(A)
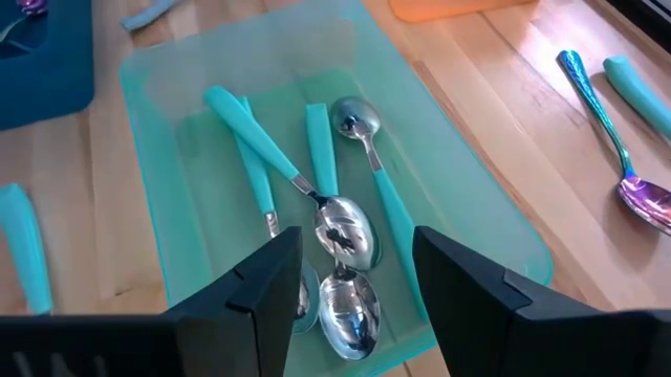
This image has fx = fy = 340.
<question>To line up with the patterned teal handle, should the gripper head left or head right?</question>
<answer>right</answer>
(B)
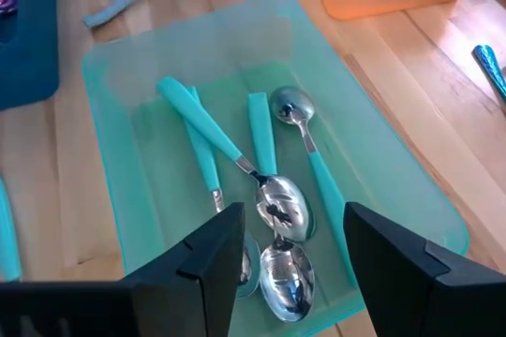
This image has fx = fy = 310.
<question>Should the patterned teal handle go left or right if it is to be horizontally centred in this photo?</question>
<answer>left</answer>
